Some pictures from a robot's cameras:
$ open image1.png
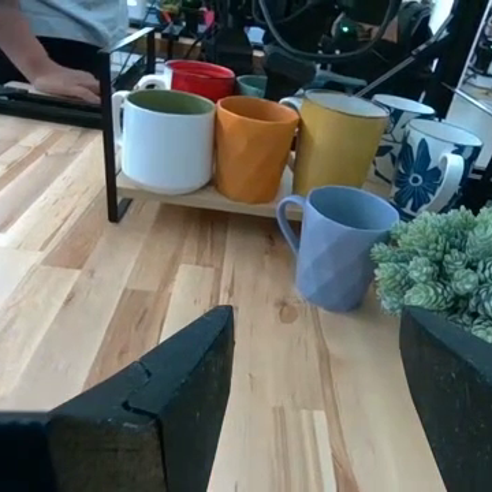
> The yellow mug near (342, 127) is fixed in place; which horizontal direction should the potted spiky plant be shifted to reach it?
Left.
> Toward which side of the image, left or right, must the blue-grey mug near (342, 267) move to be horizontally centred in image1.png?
Left.
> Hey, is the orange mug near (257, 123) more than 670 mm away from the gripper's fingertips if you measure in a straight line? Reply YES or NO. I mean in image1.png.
NO.
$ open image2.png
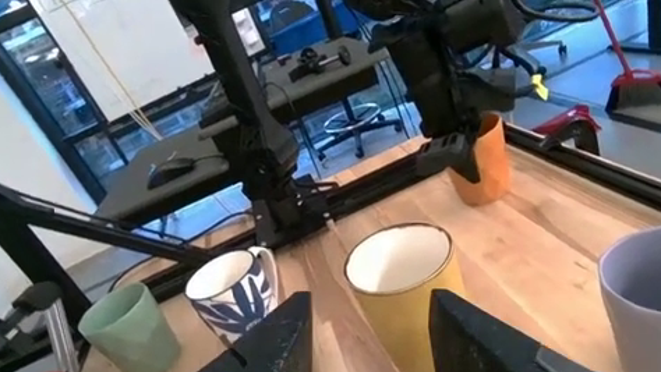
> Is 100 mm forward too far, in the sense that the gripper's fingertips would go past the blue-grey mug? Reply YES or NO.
NO.
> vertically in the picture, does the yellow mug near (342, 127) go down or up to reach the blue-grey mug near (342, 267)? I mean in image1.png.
Down.
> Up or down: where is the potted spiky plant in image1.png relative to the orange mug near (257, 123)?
Down.
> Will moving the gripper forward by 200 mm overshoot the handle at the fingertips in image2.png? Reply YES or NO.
NO.
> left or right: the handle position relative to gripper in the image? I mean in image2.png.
Left.
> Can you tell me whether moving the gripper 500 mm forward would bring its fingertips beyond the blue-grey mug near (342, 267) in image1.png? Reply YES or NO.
YES.
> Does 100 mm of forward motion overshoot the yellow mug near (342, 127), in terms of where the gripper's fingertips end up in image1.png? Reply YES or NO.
NO.
